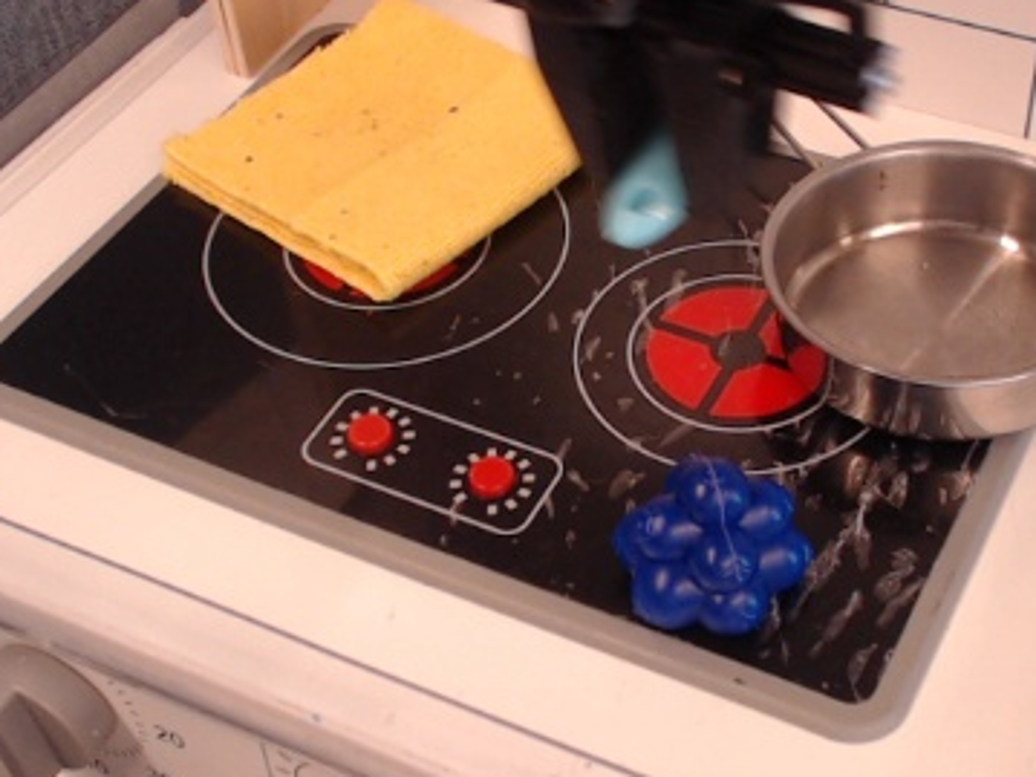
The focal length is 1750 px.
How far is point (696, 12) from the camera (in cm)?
34.7
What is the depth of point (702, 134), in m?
0.353
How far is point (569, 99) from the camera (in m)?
0.369
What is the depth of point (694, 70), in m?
0.340
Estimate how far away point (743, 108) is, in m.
0.348
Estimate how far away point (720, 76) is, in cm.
33.8
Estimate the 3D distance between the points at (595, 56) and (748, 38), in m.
0.040
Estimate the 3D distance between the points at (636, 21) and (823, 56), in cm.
4.2
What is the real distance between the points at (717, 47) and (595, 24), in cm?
3.6
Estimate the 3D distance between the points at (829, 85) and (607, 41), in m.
0.055
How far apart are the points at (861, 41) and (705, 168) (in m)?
0.048
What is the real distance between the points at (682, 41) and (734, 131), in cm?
2.1
